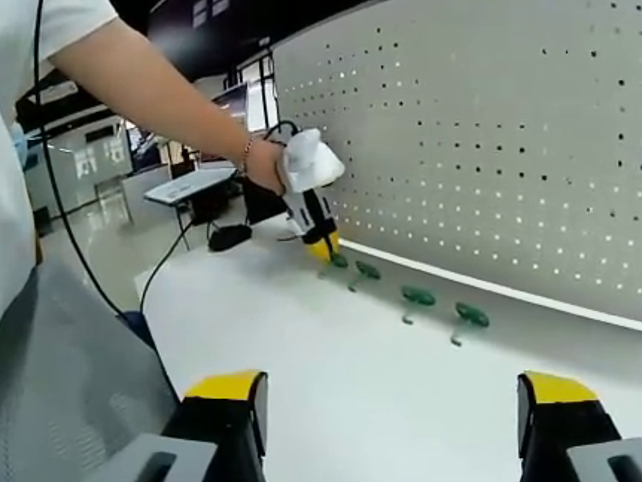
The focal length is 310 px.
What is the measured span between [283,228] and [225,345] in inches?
14.63

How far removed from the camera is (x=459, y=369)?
25.2 centimetres

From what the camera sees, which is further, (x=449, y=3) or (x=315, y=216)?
(x=315, y=216)

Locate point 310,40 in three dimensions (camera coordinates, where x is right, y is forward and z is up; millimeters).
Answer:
(-32, 437, 320)

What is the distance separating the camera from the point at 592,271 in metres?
0.236

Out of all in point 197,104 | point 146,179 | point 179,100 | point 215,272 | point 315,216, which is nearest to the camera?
point 179,100

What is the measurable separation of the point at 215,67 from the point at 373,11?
1.891 ft

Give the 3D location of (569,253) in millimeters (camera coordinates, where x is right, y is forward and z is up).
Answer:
(254, 252, -16)

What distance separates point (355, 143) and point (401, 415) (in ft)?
1.185

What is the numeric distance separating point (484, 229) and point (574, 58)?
0.219 meters

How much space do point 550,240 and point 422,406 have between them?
0.707ft

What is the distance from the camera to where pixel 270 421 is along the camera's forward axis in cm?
24.3

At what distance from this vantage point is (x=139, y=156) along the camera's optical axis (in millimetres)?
4425

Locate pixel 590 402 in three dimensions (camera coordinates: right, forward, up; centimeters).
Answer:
(7.3, 5.6, -4.9)

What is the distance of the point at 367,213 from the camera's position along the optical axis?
0.479 m

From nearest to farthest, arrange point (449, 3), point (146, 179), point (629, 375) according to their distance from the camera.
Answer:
point (629, 375), point (449, 3), point (146, 179)

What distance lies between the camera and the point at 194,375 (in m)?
0.307

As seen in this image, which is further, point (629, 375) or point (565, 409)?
point (629, 375)

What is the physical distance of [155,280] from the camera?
1.798 feet

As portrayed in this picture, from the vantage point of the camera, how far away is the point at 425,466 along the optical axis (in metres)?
0.175

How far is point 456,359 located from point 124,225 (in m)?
4.713

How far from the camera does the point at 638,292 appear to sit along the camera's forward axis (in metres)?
0.194

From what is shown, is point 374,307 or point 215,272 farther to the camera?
point 215,272
